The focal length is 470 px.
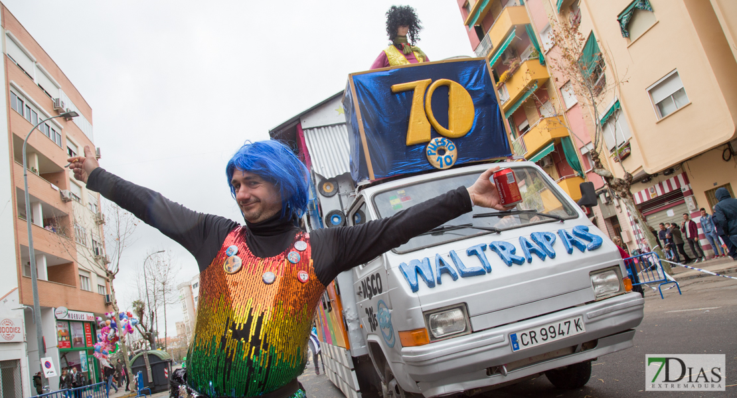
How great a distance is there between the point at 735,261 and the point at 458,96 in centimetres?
1068

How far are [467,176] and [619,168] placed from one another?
1860 centimetres

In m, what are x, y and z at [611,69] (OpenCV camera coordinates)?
(9.05, -4.83, 17.39)

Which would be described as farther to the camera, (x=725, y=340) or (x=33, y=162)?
(x=33, y=162)

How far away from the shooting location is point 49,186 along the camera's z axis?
25.6 metres

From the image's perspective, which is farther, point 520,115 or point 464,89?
point 520,115

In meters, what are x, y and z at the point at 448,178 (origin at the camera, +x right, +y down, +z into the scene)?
(0.79, -0.21, 4.62)

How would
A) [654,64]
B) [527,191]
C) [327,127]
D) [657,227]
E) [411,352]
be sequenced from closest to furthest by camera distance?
1. [411,352]
2. [527,191]
3. [327,127]
4. [654,64]
5. [657,227]

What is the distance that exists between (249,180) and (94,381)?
33.2 meters

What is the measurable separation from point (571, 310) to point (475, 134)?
2.59 meters

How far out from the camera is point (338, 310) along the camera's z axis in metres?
5.19

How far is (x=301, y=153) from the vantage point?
23.5 ft

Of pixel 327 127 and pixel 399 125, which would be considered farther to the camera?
pixel 327 127

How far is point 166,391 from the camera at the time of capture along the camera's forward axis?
18.5 meters

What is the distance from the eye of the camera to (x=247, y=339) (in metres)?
1.69

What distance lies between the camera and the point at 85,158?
2.02 metres

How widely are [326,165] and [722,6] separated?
12.8m

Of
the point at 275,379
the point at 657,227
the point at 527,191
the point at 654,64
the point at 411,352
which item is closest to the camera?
the point at 275,379

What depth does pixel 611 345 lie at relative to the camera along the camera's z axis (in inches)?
133

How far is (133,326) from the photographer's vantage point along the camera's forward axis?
23.7 metres

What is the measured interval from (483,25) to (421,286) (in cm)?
2985

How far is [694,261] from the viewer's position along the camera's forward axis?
53.6ft

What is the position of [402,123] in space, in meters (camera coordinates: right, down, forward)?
(0.38, -0.86, 5.31)
